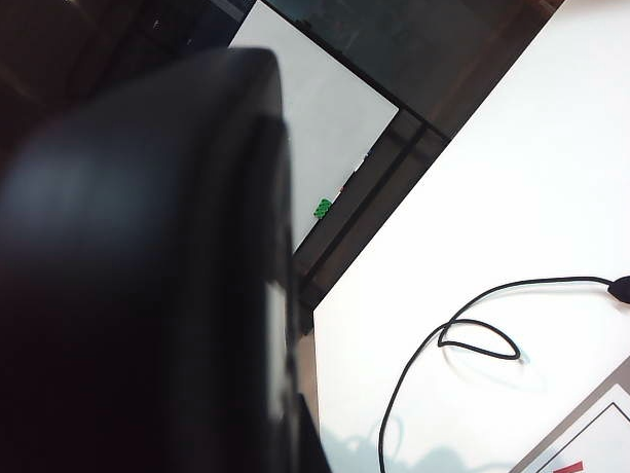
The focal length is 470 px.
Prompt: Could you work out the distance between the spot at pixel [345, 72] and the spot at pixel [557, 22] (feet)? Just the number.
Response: 4.6

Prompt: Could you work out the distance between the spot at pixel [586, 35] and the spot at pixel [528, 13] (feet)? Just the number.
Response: 8.8

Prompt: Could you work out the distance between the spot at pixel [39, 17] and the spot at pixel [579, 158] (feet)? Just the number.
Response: 11.0

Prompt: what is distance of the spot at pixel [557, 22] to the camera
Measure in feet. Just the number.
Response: 2.2

